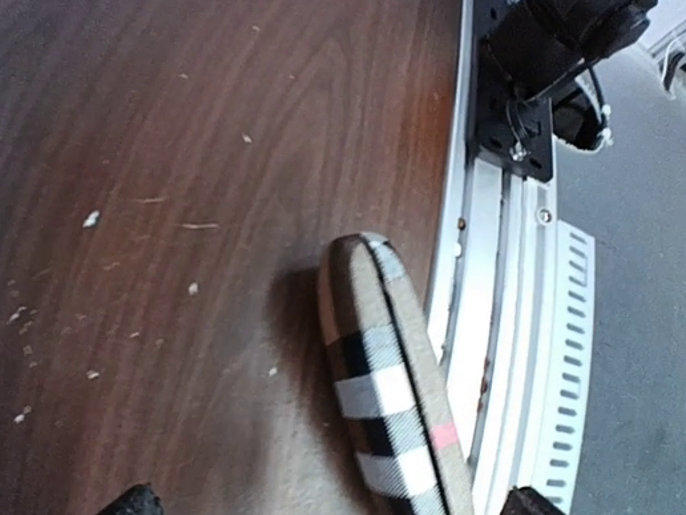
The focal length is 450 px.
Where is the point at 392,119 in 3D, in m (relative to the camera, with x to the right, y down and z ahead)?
(0.032, -0.088, 0.274)

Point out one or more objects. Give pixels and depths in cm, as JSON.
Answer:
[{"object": "dark wooden table", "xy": [92, 111], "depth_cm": 21.7}, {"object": "tan plaid oblong case", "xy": [396, 405], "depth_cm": 15.7}]

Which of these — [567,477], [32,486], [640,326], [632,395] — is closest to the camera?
[32,486]

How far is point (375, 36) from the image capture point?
295 mm

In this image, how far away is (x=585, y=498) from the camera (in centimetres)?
23.3

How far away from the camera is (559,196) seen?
0.983 ft

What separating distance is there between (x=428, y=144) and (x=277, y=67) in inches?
4.21

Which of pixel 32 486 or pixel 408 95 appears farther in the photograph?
pixel 408 95

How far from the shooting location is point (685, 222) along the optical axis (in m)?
0.358

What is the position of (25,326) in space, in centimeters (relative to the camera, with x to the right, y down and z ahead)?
(-15.1, 3.1, 17.5)

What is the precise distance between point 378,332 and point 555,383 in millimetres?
156

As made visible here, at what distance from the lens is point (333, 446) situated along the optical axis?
20.3cm

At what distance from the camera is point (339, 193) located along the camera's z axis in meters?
0.246

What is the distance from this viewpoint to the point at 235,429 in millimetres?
193

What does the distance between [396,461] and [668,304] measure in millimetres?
304

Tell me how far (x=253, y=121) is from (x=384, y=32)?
0.132 m

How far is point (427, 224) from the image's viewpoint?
0.846 feet

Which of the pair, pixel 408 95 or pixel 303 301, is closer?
pixel 303 301
